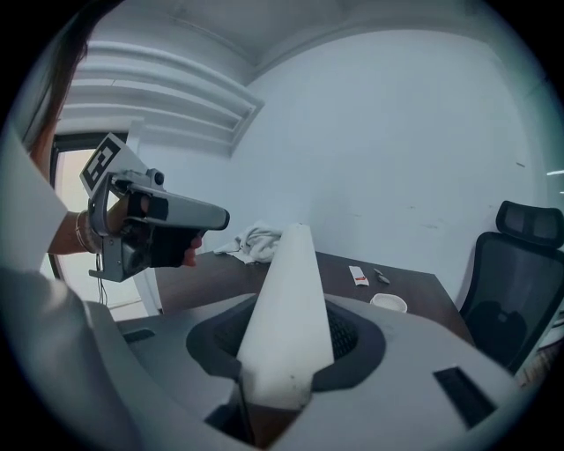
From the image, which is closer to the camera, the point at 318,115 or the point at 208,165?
the point at 318,115

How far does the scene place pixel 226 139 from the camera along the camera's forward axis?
1.346 metres

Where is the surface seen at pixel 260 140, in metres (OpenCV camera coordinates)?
(-0.207, -0.787, 1.072)

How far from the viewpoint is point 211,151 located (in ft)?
4.092

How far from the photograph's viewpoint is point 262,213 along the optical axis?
44.36 inches

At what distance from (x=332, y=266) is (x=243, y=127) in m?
1.561

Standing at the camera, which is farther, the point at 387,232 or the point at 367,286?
the point at 387,232

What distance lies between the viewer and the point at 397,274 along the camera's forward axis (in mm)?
506

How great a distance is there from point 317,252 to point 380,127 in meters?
0.838

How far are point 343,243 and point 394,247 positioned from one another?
0.284m

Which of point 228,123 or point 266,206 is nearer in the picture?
point 266,206

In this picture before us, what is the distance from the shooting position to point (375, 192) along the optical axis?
2.003 ft

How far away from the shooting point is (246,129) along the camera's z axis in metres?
1.183

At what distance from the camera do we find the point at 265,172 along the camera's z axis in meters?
1.063

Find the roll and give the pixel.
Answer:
(286, 308)

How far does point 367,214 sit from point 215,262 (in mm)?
858

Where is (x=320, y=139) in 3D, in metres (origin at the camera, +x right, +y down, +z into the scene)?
(0.239, -0.568, 0.755)

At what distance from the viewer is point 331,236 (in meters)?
0.786
